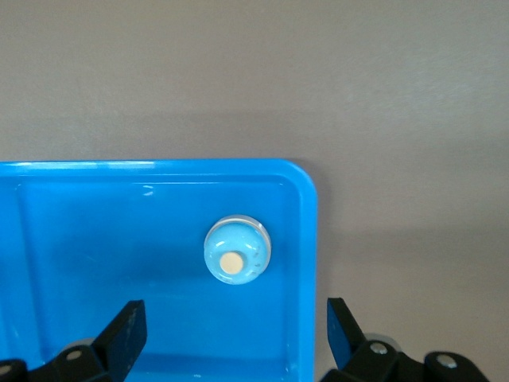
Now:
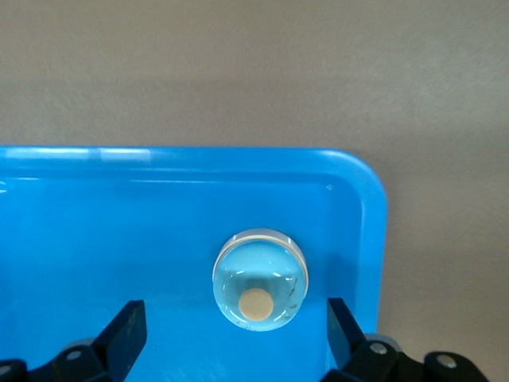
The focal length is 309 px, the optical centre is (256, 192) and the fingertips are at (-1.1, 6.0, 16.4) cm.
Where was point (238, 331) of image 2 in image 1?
[221, 287]
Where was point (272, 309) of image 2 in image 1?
[242, 266]
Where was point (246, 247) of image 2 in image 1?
[227, 227]
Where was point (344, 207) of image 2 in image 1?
[293, 199]
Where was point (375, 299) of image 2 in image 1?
[312, 262]
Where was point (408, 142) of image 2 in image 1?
[335, 152]
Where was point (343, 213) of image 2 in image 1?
[292, 203]
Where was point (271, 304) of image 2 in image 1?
[242, 262]
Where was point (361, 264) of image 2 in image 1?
[302, 239]
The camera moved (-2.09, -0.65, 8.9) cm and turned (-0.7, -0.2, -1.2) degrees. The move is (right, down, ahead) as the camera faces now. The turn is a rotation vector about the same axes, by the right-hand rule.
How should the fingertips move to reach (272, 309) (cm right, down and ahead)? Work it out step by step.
Match in image 1: (242, 266)
Lens distortion: small
Corrected for the turn = (242, 266) rotated by (0.7, 0.2, 1.2) degrees = (242, 262)
Parallax in y = 262 - 309 = -47 px
Pixels from centre = 262 - 192 = 70 px
Depth = (focal length × move down - pixels from centre × move ahead) / parallax = (309 × (-0.65) - 70 × 8.9) / (-47) = (-200.85 - 623) / (-47) = -823.85 / (-47) = 17.5 cm
Right of the camera = (x - centre x) × depth / focal length = (272 - 256) × 17.5 / 309 = 0.9 cm
Down from the camera = (y - centre y) × depth / focal length = (309 - 192) × 17.5 / 309 = 6.6 cm
From the fingertips = (right, down, depth) - fingertips = (0.9, 6.6, 17.5) - (-1.1, 6.0, 16.4) = (2.0, 0.6, 1.1) cm
Between the fingers? maybe
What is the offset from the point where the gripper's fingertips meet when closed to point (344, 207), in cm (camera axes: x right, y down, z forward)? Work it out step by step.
Match in image 1: (293, 199)
Lens distortion: small
Corrected for the turn = (293, 199) rotated by (0.7, 0.2, 1.2) degrees = (294, 196)
Parallax in x = 294 - 344 = -50 px
Pixels from centre = 294 - 256 = 38 px
Depth = (focal length × move right - pixels from centre × move ahead) / parallax = (309 × (-2.09) - 38 × 8.9) / (-50) = (-645.81 - 338.2) / (-50) = -984.01 / (-50) = 19.7 cm
Right of the camera = (x - centre x) × depth / focal length = (344 - 256) × 19.7 / 309 = 5.6 cm
Down from the camera = (y - centre y) × depth / focal length = (207 - 192) × 19.7 / 309 = 1.0 cm
From the fingertips = (right, down, depth) - fingertips = (5.6, 1.0, 19.7) - (-1.1, 6.0, 16.4) = (6.7, -5.0, 3.3) cm
Between the fingers? no
